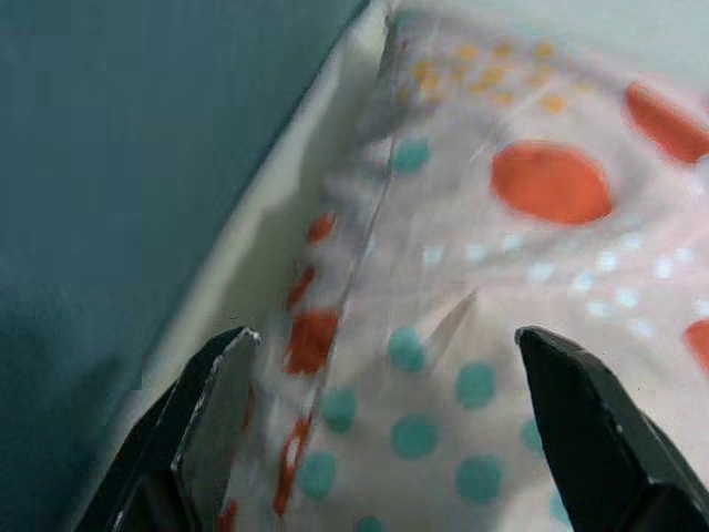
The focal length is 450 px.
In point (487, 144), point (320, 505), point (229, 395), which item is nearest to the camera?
point (229, 395)

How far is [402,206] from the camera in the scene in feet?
0.71

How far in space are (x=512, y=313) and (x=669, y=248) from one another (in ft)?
0.29

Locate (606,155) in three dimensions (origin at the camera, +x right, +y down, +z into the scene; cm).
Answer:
(12.6, -5.6, 22.7)

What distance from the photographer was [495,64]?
29.1 cm

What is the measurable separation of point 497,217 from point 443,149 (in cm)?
6.0

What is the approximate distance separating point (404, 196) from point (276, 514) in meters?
0.15

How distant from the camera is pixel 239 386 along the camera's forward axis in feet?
0.33

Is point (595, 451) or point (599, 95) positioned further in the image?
point (599, 95)

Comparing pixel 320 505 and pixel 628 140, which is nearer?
pixel 320 505

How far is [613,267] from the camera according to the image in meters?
0.18

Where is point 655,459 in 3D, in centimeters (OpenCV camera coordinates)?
(4.6, 3.0, 6.9)

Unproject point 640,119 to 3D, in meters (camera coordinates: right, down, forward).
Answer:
(0.156, -0.081, 0.247)

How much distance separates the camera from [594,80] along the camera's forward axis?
0.27 m

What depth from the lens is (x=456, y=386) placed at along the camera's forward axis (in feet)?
0.48

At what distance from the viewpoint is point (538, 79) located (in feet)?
0.89

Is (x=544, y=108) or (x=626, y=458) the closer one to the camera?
(x=626, y=458)

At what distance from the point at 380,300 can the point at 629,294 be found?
9.7 centimetres

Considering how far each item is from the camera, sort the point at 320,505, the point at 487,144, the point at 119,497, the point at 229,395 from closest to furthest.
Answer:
the point at 119,497, the point at 229,395, the point at 320,505, the point at 487,144

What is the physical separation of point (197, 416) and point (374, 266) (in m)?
0.13

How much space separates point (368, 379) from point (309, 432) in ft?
0.09

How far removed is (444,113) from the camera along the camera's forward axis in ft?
0.87

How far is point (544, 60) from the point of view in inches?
11.33
